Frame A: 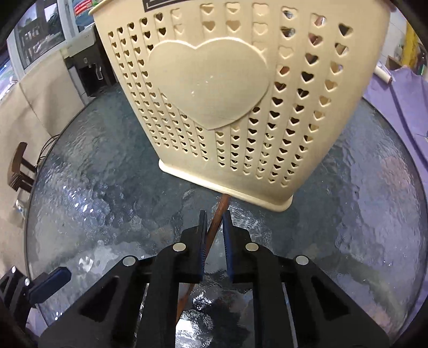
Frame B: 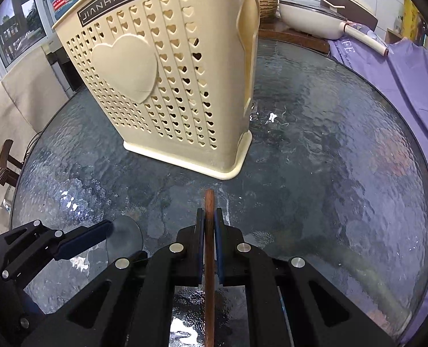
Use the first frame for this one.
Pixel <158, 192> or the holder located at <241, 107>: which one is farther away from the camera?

pixel <158, 192>

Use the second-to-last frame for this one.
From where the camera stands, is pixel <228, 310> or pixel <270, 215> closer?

pixel <228, 310>

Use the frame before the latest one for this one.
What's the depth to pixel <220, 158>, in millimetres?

101

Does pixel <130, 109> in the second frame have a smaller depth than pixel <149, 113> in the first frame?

No.

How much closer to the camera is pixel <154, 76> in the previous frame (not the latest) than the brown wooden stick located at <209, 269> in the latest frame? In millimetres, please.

42

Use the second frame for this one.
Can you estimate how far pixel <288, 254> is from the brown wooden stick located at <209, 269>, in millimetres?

58

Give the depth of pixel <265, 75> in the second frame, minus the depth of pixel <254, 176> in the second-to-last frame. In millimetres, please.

147

